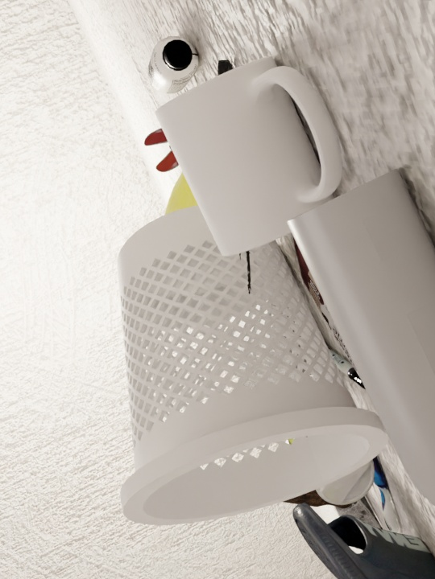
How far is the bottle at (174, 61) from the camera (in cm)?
65.4
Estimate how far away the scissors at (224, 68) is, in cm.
52.2
